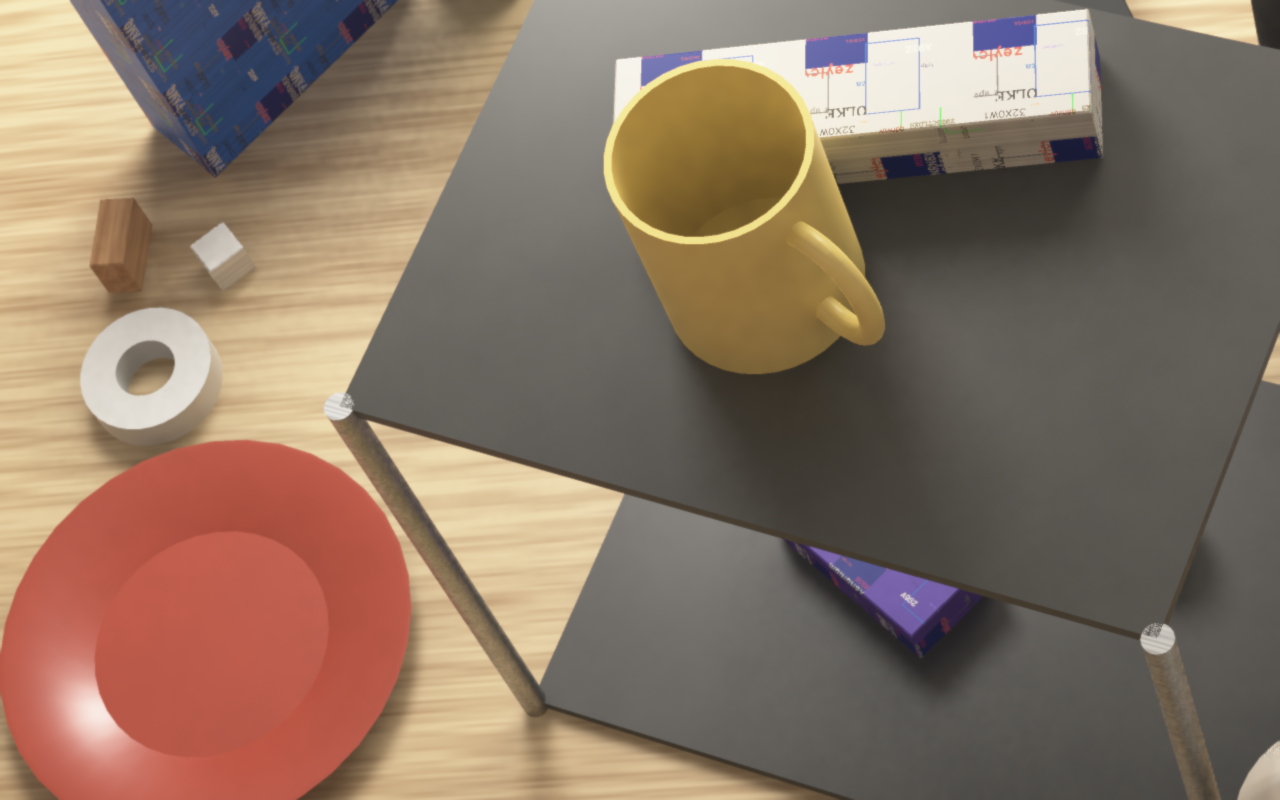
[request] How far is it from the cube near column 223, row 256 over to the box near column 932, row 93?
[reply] Best guess: 0.56 metres.
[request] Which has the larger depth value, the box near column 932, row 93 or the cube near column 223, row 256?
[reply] My answer is the cube.
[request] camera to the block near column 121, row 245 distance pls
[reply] It's 1.96 metres away.
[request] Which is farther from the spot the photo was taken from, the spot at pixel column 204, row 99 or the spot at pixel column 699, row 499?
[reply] Farther: the spot at pixel column 204, row 99
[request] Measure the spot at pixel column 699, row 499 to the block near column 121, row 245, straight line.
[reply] Best guess: 0.57 metres.
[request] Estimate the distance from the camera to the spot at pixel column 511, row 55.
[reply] Maybe 1.61 metres.
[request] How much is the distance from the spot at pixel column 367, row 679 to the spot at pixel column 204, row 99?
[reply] Somewhere around 0.33 metres.
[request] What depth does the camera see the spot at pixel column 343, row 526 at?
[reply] 1.87 metres from the camera.
